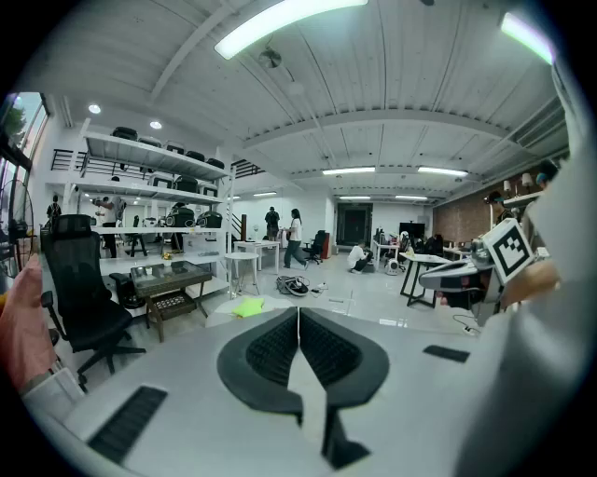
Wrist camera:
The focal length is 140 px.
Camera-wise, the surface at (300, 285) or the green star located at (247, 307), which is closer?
green star located at (247, 307)
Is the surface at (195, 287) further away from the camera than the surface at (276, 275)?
No.
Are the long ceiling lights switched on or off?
Switched on
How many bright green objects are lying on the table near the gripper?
One
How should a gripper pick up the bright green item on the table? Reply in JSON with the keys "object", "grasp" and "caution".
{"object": "bright green item", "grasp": "close the jaws gently on one edge and lift slowly", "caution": "it looks thin and light, so avoid crushing it or pressing hard on the table"}
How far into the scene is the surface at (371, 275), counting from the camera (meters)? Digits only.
3.45
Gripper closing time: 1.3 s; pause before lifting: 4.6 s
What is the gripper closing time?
The gripper closing time is 1.3 s.
